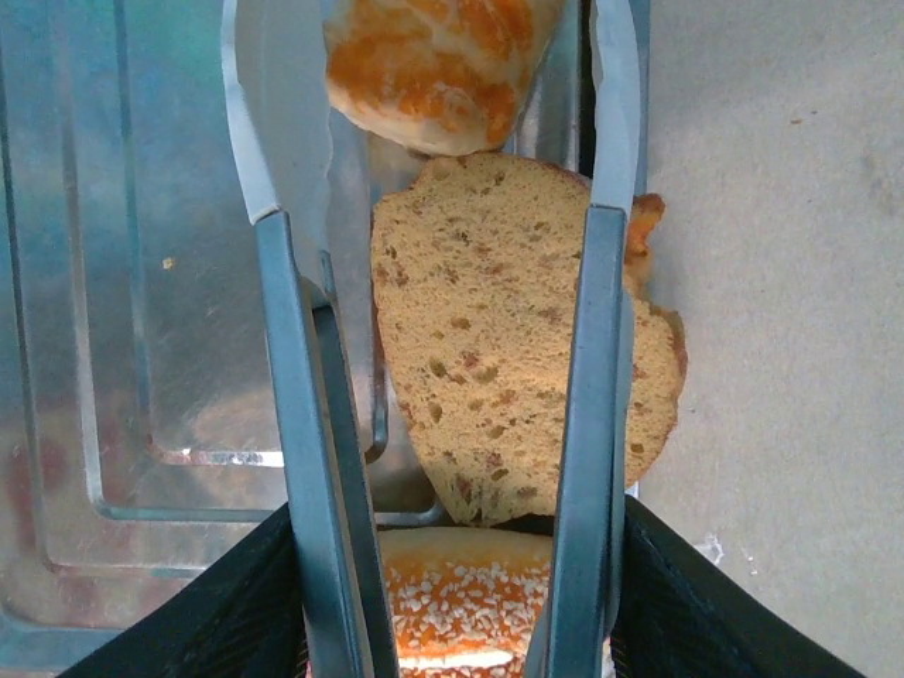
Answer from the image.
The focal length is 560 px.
(1) To push the flat silver tray at x=143, y=283 off the farther of the photo's left and right edges, which side of it do I poke, right or left?
Solution: Left.
(2) Assuming x increases rightward, does the flat silver tray at x=143, y=283 have a larger x-coordinate than the image's centre pixel?
Solution: No.
